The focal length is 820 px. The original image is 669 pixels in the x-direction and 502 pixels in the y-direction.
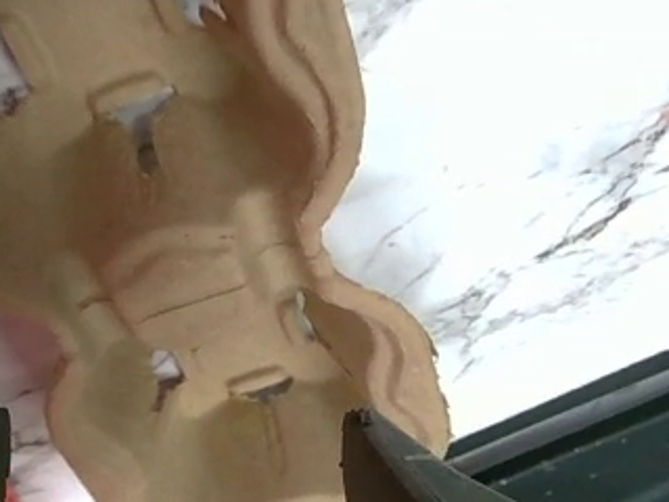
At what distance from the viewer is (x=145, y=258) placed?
184 millimetres

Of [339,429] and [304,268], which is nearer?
[304,268]

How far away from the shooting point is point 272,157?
0.190 meters

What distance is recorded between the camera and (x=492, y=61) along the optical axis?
22.1 cm

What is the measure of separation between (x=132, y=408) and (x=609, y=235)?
6.02 inches

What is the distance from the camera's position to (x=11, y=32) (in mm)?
187

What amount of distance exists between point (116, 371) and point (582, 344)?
0.160m

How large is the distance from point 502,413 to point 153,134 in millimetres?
175

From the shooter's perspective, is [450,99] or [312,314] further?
[312,314]

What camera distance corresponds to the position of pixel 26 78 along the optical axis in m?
0.196

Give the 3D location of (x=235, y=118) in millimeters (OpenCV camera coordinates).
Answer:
(-24, -32, 201)

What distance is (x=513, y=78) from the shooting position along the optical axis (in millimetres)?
225

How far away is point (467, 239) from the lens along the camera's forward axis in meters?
0.255

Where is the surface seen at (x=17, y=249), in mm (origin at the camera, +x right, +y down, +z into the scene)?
(-75, -1, 188)

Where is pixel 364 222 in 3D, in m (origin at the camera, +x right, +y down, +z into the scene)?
(0.008, -0.008, 0.244)

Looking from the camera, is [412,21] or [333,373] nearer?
[412,21]

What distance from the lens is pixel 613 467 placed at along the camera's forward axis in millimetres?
339

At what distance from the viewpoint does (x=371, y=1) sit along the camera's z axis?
20.5 centimetres

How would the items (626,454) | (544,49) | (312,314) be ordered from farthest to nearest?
(626,454), (312,314), (544,49)

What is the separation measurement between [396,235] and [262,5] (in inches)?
4.19

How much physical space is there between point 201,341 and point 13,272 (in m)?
0.049

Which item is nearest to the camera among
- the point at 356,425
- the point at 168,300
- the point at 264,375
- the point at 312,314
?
the point at 356,425

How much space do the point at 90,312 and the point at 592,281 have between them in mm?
161
